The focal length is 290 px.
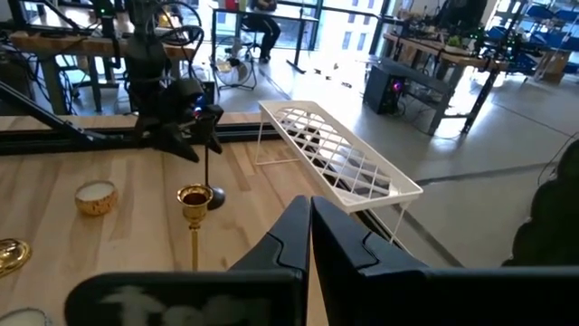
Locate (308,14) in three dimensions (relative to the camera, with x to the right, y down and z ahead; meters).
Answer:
(0.332, -2.325, 4.645)

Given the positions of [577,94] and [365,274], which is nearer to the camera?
[365,274]

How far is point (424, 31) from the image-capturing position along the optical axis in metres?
3.528

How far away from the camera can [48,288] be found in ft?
1.225

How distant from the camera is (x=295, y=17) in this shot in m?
4.499

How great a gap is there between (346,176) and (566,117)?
5629 mm

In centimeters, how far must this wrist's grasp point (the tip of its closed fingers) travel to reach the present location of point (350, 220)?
2.7

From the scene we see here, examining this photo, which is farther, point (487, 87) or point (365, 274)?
point (487, 87)

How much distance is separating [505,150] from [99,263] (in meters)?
3.799

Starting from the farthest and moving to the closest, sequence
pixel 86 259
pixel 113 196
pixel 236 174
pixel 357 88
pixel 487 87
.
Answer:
pixel 357 88 > pixel 487 87 > pixel 236 174 > pixel 113 196 > pixel 86 259

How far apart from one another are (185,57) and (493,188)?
8.433 feet

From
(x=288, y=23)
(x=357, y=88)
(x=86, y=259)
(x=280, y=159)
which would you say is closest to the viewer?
(x=86, y=259)

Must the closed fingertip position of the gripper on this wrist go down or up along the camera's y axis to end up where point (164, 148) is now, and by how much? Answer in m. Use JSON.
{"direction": "up", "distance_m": 0.039}

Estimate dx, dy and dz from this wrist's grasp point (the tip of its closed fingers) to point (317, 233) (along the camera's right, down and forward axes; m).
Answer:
(-0.001, 0.004, -0.018)

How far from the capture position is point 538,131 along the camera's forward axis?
148.79 inches

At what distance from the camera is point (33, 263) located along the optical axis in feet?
1.309

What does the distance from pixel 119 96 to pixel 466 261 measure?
2.958m

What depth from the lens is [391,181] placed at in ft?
1.434

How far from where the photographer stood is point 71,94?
2.503 meters

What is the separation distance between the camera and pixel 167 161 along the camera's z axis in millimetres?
653

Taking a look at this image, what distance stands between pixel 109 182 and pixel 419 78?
340.0 centimetres

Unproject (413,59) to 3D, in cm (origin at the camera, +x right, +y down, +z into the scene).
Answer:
(153.2, -123.3, 355.7)

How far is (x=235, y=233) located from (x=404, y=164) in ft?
7.762

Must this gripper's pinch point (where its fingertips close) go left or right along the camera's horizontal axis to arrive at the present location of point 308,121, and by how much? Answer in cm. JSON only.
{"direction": "right", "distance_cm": 2.9}

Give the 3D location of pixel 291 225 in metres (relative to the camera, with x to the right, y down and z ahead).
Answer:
(0.001, 0.017, 0.079)

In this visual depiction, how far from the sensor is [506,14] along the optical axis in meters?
3.669

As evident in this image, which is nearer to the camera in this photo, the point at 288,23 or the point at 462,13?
the point at 462,13
